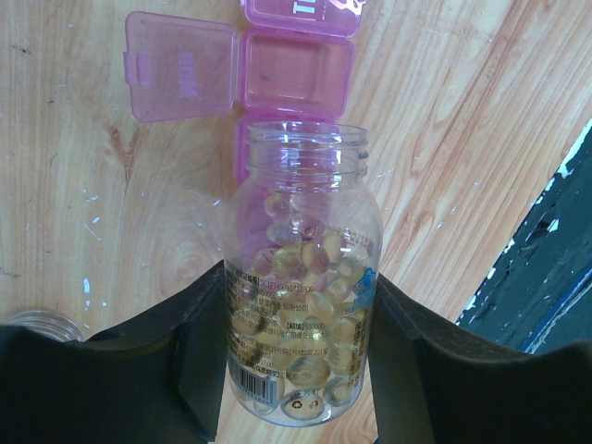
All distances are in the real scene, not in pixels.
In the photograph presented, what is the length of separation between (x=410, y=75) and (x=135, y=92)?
4.33 inches

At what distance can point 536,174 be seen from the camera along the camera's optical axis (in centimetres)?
18.4

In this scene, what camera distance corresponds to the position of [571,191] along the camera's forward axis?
193 mm

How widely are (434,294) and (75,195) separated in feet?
0.636

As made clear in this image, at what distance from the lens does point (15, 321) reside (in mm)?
176

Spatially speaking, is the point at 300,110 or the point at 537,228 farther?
the point at 537,228

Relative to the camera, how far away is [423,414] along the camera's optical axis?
7.2 centimetres

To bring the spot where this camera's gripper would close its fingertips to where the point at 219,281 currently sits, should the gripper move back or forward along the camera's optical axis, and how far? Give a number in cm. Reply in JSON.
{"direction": "back", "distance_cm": 3.3}

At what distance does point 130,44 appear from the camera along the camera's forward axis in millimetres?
90

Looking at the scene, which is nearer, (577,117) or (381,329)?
(381,329)

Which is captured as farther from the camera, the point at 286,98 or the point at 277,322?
the point at 286,98

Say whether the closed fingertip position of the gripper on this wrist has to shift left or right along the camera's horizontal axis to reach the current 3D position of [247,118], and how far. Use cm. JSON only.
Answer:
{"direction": "left", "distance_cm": 2.1}

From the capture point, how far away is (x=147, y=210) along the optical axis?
164 mm

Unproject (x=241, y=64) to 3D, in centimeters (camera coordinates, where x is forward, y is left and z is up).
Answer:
(13.4, 2.2, 6.0)

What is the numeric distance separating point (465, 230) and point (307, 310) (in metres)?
0.127

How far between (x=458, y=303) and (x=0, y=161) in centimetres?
24.2

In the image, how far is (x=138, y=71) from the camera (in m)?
0.094

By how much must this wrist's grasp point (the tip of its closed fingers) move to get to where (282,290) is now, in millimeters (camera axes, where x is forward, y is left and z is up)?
(-46, 5, 0)

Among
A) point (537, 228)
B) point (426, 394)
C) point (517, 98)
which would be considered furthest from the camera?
point (537, 228)

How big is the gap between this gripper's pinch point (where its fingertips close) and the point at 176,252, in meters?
0.067

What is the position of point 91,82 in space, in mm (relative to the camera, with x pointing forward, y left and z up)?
(137, 81, 54)

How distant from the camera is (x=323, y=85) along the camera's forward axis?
0.484 feet

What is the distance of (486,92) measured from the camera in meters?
0.160

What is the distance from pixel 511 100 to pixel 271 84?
110mm

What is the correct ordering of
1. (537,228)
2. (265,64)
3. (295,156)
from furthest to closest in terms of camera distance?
1. (537,228)
2. (265,64)
3. (295,156)

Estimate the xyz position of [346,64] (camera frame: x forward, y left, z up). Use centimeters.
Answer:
(14.5, -1.8, 6.5)
